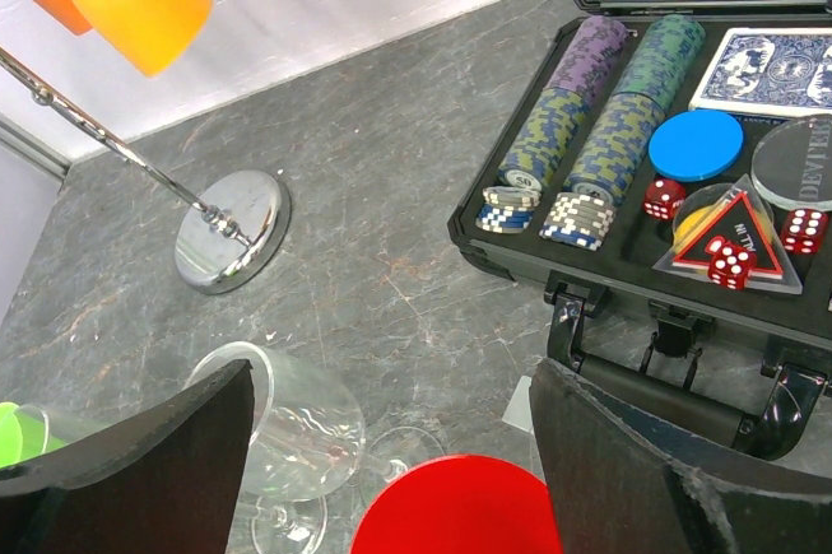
Is the case seen at x=826, y=349 positioned to the left or right of the gripper in this frame? Reply in plain English. Right!
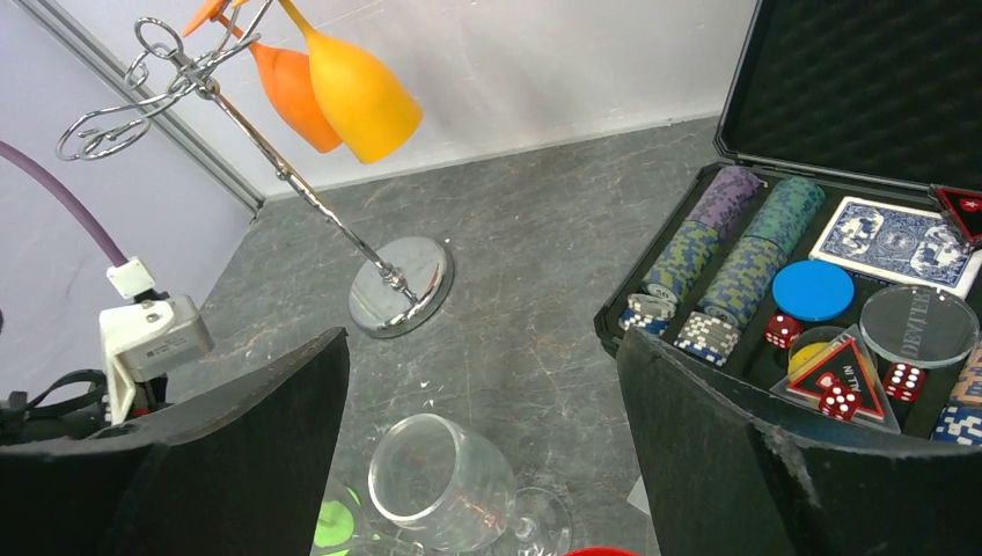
Is the case seen at x=854, y=110 positioned to the left or right of the gripper in this frame? Reply in plain English. Right!
